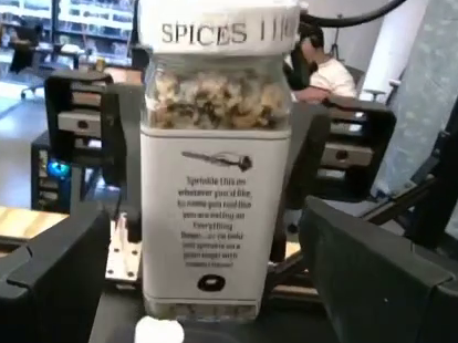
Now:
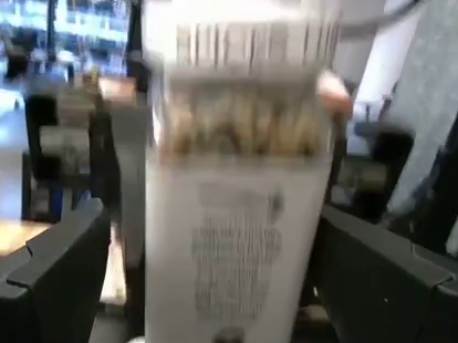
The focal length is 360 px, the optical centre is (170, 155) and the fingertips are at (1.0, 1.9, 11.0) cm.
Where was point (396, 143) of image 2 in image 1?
[379, 120]
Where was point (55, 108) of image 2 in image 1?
[70, 93]
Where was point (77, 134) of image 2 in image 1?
[90, 118]
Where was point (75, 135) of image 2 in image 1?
[88, 119]
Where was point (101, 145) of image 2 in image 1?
[111, 124]
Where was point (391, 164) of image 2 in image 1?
[375, 141]
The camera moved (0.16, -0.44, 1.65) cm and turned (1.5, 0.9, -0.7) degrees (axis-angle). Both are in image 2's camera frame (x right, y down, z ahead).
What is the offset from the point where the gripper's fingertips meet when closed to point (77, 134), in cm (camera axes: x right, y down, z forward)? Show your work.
Same point in image 1: (90, 118)
Lens distortion: small, but there's too little parallax to triangulate reliably
Estimated depth ~ 17.7 cm
Right of the camera = (x - centre x) * depth / focal length = (77 - 170) * 17.7 / 360 = -4.6 cm
Down from the camera = (y - centre y) * depth / focal length = (134 - 155) * 17.7 / 360 = -1.0 cm
From the fingertips = (right, down, depth) - fingertips = (-4.6, -1.0, 17.7) - (1.0, 1.9, 11.0) = (-5.6, -2.9, 6.7) cm
Between the fingers? no
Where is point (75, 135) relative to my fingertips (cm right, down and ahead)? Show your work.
Same point in image 1: (88, 119)
Lens distortion: small, but there's too little parallax to triangulate reliably
Estimated depth ~ 17.8 cm
Right of the camera = (x - centre x) * depth / focal length = (75 - 170) * 17.8 / 360 = -4.7 cm
Down from the camera = (y - centre y) * depth / focal length = (135 - 155) * 17.8 / 360 = -1.0 cm
From the fingertips = (right, down, depth) - fingertips = (-4.7, -1.0, 17.8) - (1.0, 1.9, 11.0) = (-5.7, -2.9, 6.8) cm
Between the fingers? no
